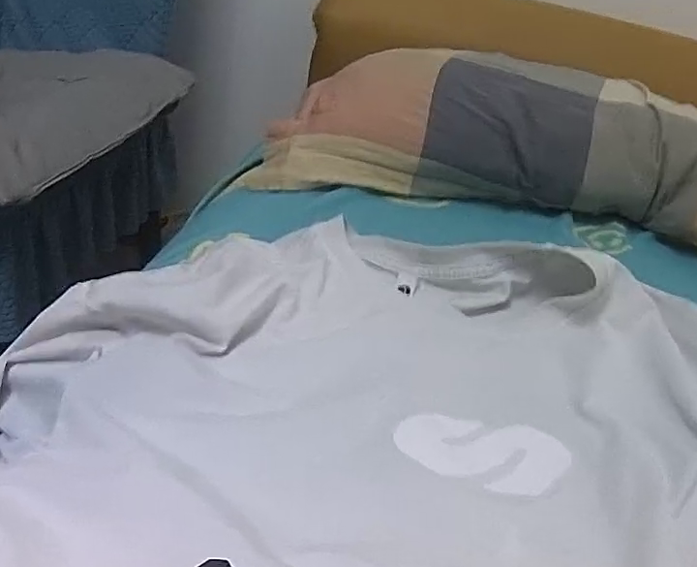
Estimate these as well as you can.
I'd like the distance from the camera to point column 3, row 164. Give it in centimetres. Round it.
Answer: about 71 centimetres
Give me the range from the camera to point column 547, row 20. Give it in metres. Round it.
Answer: about 0.98 metres
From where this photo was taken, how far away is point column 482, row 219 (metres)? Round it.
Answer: about 0.68 metres
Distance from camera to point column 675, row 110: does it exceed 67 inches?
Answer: no
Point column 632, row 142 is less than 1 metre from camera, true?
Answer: yes
